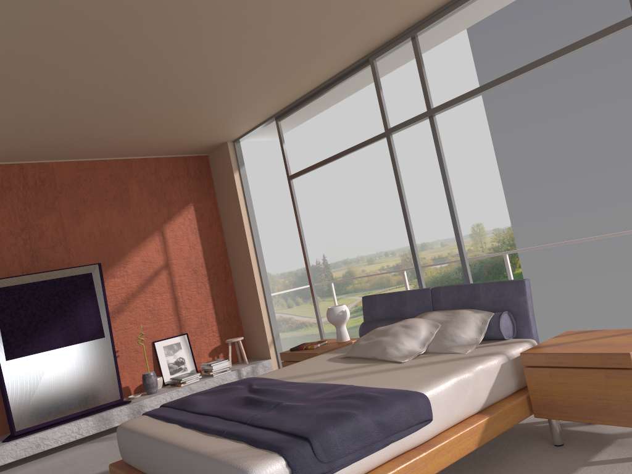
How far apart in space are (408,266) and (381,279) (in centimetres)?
130

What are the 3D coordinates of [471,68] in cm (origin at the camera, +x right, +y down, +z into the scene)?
(684, -741, 2412)

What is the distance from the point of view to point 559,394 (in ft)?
10.1

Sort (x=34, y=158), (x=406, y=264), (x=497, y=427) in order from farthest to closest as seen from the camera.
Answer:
(x=406, y=264) > (x=34, y=158) > (x=497, y=427)

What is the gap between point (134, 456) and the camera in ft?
10.8

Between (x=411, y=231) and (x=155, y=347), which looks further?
(x=155, y=347)

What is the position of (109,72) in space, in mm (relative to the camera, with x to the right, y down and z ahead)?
(-1642, -1308, 4352)

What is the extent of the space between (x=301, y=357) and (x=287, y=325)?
19.1m

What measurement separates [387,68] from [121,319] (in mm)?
4211

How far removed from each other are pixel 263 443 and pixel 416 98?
2329 cm

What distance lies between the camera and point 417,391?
288 centimetres

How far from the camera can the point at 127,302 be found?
6639mm

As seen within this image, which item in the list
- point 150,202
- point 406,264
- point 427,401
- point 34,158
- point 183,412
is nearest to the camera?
point 427,401

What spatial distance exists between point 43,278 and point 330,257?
730 inches

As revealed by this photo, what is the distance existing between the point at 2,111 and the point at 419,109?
21.2 m

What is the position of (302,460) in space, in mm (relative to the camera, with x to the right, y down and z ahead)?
(-59, 951, 2326)

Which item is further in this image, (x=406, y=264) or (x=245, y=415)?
(x=406, y=264)

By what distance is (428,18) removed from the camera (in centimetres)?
454

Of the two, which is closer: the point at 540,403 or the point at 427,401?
the point at 427,401

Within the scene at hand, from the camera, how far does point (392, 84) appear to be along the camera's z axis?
24.2m

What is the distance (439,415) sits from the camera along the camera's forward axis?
9.48 ft

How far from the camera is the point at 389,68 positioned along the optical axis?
18.6 feet

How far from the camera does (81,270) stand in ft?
19.7
